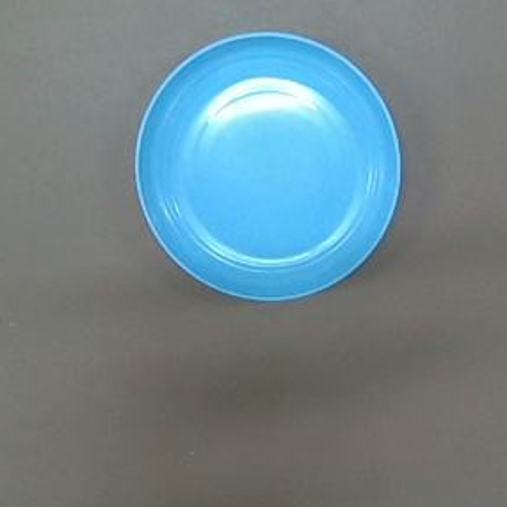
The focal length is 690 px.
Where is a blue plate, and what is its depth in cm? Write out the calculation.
Pixel: (267, 152)
Opposite edges: (267, 32), (267, 299)
Apparent size = 299 - 32 = 267 px
Real size: about 19.8 cm
Depth = focal length * real size / apparent size = 690 * 19.8 / 267 = 51.2 cm
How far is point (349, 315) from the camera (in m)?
0.571
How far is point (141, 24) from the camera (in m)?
0.508
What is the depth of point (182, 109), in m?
0.515
